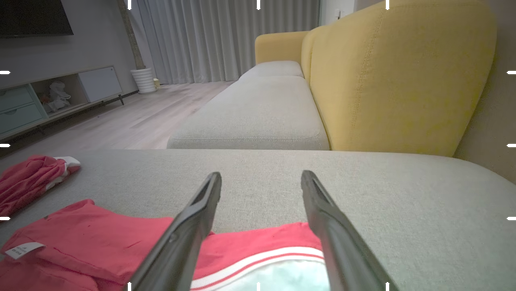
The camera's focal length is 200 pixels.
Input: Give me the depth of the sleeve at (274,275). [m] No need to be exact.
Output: 0.18
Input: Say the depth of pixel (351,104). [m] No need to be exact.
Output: 0.52
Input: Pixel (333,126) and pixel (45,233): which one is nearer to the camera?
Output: pixel (45,233)
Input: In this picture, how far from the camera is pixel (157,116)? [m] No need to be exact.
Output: 2.06
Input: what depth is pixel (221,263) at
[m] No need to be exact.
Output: 0.21
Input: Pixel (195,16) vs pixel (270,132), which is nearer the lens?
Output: pixel (270,132)
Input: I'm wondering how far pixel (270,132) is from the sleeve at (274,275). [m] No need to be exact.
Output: 0.49
